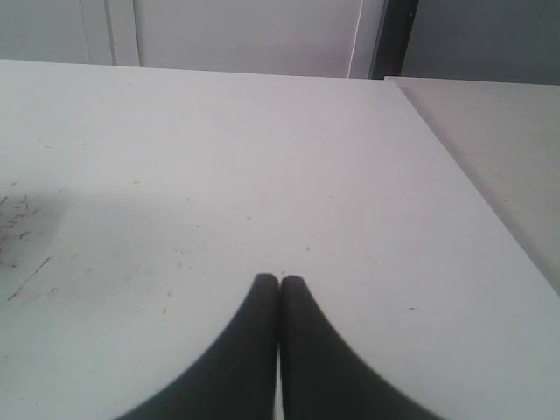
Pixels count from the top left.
- Let me know whether the surface at (150, 288) is farther from the camera than 0.16 m.
= yep
- Estimate how far from the lens the surface at (406, 348) is. (Unit: metres) Just the number.
= 0.307
- Distance of the surface at (83, 160) from the lens? (Unit: metres) Just the number.
= 0.484
- What's the depth of the surface at (166, 176) in this frame? (Unit: metres) Just the number.
= 0.471
- How much depth separates the surface at (220, 323) from the surface at (500, 115)? (Unit: metres) Just the number.
= 0.354
